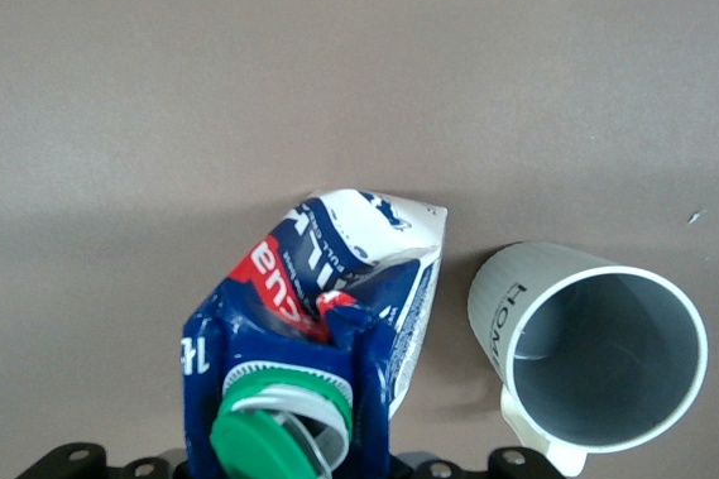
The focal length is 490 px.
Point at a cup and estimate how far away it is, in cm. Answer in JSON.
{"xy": [588, 355], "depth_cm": 26.8}
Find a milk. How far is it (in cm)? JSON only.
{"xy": [334, 303], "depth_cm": 12.0}
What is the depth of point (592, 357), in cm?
26.4
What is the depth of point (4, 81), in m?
0.292
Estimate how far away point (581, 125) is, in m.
0.276
